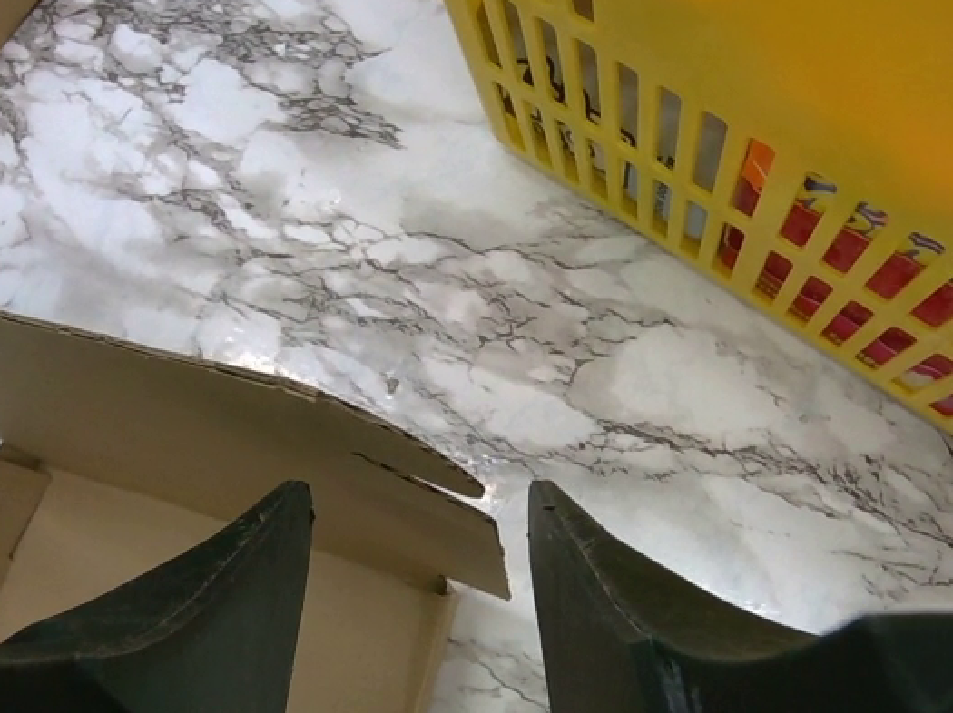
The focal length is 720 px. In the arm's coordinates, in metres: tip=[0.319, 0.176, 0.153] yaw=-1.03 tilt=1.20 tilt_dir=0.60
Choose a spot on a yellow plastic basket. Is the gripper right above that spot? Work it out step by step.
Yellow plastic basket: at (806, 129)
Where the gripper would land: (483, 564)
Offset right in the picture ~ 0.095 m
Offset up in the picture ~ 0.089 m
Picture right, in the arm's axes = (cos(yaw), sin(yaw)) = (cos(-1.03), sin(-1.03)) = (0.515, -0.857)
Picture up, in the arm's axes = (-sin(yaw), cos(yaw)) = (0.857, 0.515)
Move = offset right * picture right + offset up * picture up = 0.095 * (0.515, -0.857) + 0.089 * (0.857, 0.515) = (0.125, -0.036) m
Target = tip + move = (0.319, 0.176) + (0.125, -0.036) = (0.444, 0.140) m
Distance to move = sqrt(0.125**2 + (-0.036)**2) = 0.130 m
Lined up (within 0.02 m)? 0.130 >= 0.02, so no
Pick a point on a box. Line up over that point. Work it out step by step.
Box: at (60, 499)
Where the gripper would land: (483, 564)
Offset right in the picture ~ -0.186 m
Offset up in the picture ~ 0.032 m
Picture right, in the arm's axes = (cos(yaw), sin(yaw)) = (cos(-1.03), sin(-1.03)) = (0.515, -0.857)
Picture up, in the arm's axes = (-sin(yaw), cos(yaw)) = (0.857, 0.515)
Move = offset right * picture right + offset up * picture up = -0.186 * (0.515, -0.857) + 0.032 * (0.857, 0.515) = (-0.068, 0.176) m
Target = tip + move = (0.319, 0.176) + (-0.068, 0.176) = (0.251, 0.352) m
Distance to move = sqrt((-0.068)**2 + 0.176**2) = 0.189 m
Lined up before the move (within 0.02 m)? 0.189 >= 0.02, so no
